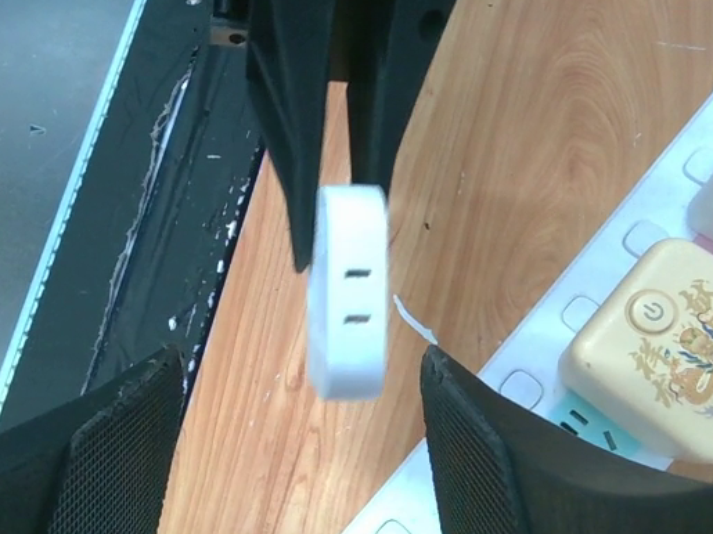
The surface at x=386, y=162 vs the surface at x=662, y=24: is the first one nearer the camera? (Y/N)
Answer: Y
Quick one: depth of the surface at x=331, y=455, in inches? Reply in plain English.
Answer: Roughly 11.6 inches.
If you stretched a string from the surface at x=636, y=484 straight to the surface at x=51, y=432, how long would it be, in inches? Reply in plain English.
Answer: Looks like 3.2 inches.
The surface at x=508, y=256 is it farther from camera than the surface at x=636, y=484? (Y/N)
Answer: Y
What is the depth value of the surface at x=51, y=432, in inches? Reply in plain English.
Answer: The depth is 3.4 inches.
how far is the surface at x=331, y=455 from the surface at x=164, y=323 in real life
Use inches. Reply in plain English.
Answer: They're about 4.9 inches apart.
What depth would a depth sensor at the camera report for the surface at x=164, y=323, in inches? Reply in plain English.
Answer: It's 13.4 inches away.
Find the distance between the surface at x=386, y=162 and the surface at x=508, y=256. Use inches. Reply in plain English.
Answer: approx 5.4 inches
